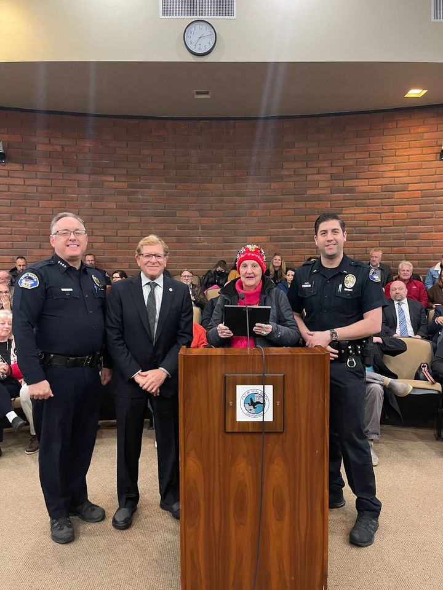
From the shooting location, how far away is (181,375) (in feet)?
4.98

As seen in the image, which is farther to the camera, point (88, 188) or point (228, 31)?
point (88, 188)

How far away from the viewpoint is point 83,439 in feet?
7.82

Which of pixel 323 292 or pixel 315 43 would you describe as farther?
pixel 315 43

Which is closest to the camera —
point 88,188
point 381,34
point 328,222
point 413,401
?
point 328,222

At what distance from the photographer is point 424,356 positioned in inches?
152

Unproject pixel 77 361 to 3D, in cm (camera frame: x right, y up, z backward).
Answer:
(-75, -34, -223)

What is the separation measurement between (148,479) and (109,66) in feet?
15.7

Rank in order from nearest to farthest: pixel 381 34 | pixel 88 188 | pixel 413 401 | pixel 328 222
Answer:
pixel 328 222, pixel 413 401, pixel 381 34, pixel 88 188

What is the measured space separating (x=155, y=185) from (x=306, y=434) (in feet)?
20.3

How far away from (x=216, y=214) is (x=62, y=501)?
5551 millimetres

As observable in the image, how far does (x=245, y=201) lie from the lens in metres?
7.17

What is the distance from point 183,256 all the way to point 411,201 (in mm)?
3796

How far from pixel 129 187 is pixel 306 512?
20.9 feet

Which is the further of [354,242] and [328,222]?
[354,242]

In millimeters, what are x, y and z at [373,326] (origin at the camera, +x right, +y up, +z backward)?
(757, -155, -2146)

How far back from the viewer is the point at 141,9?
5.10 m

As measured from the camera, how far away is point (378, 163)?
688 centimetres

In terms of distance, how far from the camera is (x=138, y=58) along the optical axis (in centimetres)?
516

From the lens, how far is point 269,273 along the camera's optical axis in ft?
22.4

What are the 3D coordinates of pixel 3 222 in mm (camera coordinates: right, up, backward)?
(-3477, 1152, -6855)

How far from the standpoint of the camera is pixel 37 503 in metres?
2.64

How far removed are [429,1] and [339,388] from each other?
5.28 m
